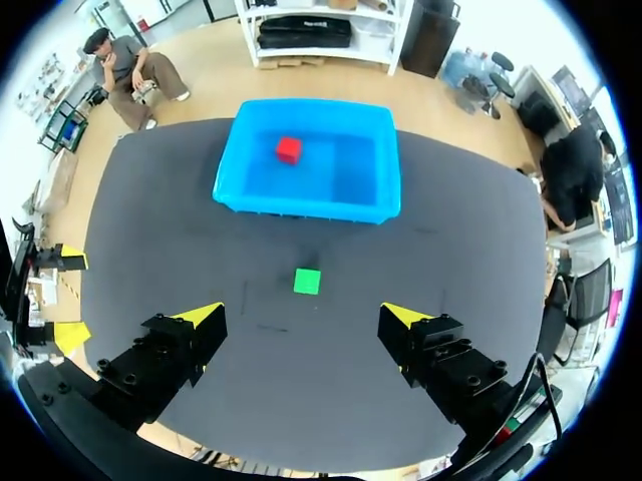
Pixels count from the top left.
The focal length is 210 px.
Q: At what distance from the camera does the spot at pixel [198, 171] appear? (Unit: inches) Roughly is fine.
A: 13 inches
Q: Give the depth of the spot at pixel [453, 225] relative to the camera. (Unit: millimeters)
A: 293 millimeters
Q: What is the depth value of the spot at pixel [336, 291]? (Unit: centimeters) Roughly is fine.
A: 28 centimeters
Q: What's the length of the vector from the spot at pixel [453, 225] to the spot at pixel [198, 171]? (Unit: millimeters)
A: 448 millimeters
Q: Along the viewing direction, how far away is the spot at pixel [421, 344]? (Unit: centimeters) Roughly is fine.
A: 6 centimeters
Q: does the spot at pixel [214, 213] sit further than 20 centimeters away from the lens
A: yes
